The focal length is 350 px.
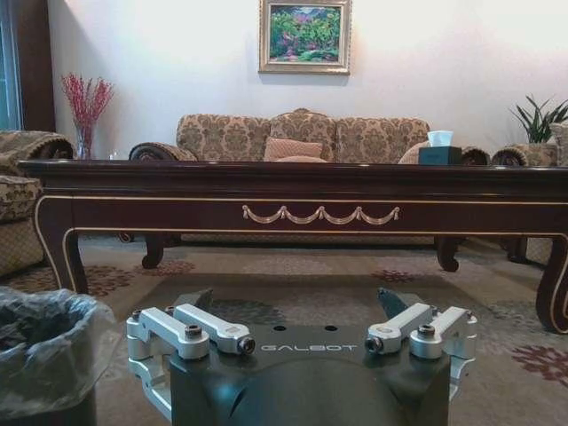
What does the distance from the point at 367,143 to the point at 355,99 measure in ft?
1.77

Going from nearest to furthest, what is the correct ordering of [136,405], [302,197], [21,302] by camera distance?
[21,302], [136,405], [302,197]

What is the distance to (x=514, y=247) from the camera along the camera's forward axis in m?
1.96

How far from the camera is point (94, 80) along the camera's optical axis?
3020 millimetres

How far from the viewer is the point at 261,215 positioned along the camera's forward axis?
1.01 metres

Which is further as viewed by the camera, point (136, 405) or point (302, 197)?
point (302, 197)

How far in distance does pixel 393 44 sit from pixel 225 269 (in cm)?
249.7

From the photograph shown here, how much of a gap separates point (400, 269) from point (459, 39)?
93.45 inches

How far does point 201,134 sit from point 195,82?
22.93 inches

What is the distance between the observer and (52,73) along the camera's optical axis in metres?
3.01

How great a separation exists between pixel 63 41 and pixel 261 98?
5.839 feet

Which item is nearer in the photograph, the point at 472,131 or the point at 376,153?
the point at 376,153

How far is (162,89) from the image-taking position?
9.953 ft

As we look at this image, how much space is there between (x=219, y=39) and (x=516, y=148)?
2.42 m

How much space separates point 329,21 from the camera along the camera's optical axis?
116.59 inches

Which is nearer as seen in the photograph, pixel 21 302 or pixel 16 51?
pixel 21 302

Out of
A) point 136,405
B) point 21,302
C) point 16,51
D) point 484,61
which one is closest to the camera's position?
point 21,302

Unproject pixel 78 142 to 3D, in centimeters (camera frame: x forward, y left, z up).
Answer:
(297.9, 173.3, 62.7)

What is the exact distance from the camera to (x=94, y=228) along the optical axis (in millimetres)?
1012

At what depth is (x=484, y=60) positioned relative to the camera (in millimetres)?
3017

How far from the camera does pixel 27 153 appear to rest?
155.8 cm

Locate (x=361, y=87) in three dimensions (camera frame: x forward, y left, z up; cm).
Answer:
(304.1, -72.0, 112.1)

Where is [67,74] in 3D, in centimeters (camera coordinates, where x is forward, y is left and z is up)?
(301.2, 184.9, 123.3)
